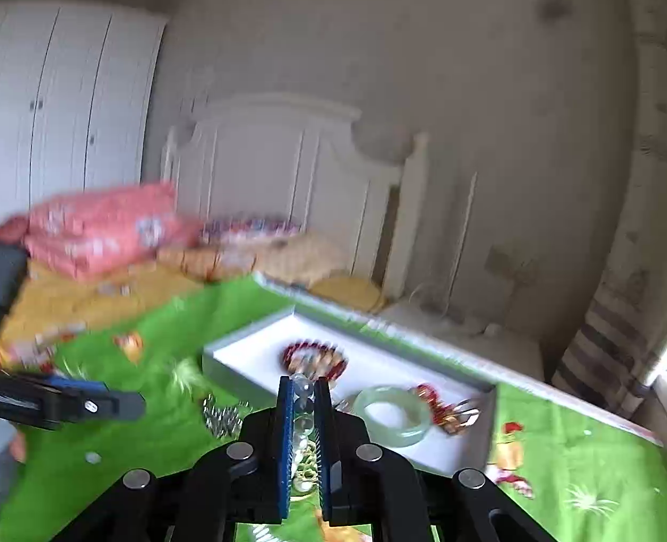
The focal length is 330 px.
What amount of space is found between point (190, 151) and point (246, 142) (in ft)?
1.50

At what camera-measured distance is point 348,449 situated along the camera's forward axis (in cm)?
7.5

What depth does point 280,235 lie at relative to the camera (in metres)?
1.10

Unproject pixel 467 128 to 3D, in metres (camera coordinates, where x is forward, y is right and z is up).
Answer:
(0.988, 0.461, 0.493)

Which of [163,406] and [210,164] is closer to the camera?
[163,406]

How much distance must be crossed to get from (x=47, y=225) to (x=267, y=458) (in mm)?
1316

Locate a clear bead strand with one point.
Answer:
(299, 419)

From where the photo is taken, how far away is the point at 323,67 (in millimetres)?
1216

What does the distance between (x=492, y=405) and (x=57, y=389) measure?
14.98 inches

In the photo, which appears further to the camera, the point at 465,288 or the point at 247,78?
the point at 247,78

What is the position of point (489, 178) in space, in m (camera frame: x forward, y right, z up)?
(0.982, 0.520, 0.316)

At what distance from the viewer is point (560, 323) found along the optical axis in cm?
91.0

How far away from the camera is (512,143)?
36.12 inches

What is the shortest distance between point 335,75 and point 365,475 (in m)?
1.42

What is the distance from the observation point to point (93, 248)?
2.823 feet

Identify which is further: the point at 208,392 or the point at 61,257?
the point at 61,257

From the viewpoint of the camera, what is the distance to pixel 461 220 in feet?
3.44

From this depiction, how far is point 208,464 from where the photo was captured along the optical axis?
0.204ft
